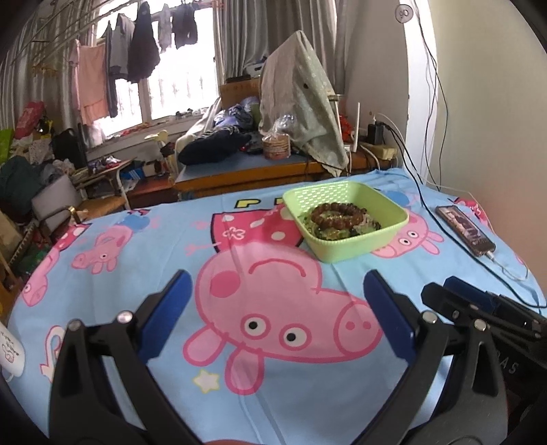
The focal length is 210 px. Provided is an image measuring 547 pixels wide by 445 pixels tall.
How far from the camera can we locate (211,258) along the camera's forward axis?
12.13 inches

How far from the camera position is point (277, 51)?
0.624 meters

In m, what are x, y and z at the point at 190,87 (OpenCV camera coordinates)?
(-0.815, -1.209, 1.584)

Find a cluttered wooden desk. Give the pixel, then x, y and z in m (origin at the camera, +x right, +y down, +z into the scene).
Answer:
(246, 170), at (-0.081, -0.120, 0.546)

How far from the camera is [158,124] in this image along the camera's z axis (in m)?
1.536

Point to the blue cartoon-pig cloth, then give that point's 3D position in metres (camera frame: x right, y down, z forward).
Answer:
(273, 393), at (-0.003, 0.162, 0.142)

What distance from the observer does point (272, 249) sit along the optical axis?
318 mm

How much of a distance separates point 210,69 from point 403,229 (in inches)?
78.89

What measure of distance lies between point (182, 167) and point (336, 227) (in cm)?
110.8

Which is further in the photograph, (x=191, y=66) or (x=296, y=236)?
(x=191, y=66)

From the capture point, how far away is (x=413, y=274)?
0.798 feet

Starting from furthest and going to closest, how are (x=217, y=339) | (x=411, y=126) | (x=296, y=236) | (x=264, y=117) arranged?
(x=264, y=117) → (x=411, y=126) → (x=296, y=236) → (x=217, y=339)

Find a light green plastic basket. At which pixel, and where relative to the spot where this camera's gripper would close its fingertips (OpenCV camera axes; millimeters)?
[355,245], offset (103, 3, 132)

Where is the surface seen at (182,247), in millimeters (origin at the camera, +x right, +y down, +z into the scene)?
(-164, 53, 335)

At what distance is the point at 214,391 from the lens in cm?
14.2

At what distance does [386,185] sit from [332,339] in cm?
44.2

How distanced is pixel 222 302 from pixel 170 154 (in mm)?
1249

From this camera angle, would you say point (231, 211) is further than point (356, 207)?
Yes

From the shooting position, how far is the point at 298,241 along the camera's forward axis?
33.4cm

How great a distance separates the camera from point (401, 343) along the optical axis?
6.0cm

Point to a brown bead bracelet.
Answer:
(337, 213)
